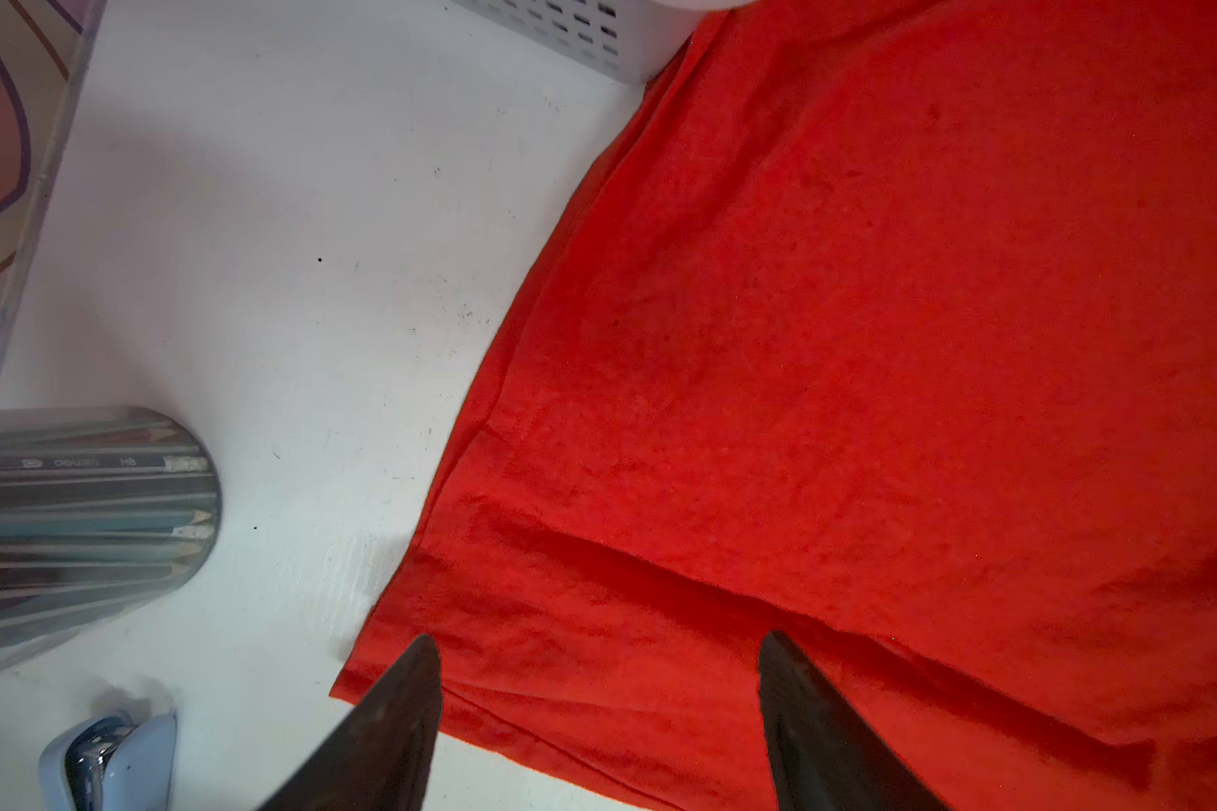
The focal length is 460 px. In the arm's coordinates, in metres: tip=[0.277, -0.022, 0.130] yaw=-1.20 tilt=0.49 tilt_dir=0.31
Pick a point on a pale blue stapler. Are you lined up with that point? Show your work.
Pale blue stapler: at (117, 761)
Going straight down, the gripper lands at: (577, 527)
Error right in the picture: about -0.189 m
Error up in the picture: about -0.083 m
Picture right, in the arm's axes = (cos(yaw), sin(yaw)) = (cos(-1.20), sin(-1.20)) = (0.362, -0.932)
Picture up, in the arm's axes = (-sin(yaw), cos(yaw)) = (0.932, 0.362)
Move = error right * picture right + error up * picture up = -0.189 * (0.362, -0.932) + (-0.083) * (0.932, 0.362) = (-0.146, 0.146) m
Goal = tip + move = (0.277, -0.022) + (-0.146, 0.146) = (0.131, 0.124) m
Distance to move = sqrt((-0.146)^2 + 0.146^2) = 0.206 m
Lined up (within 0.02 m)? 0.206 >= 0.02, so no
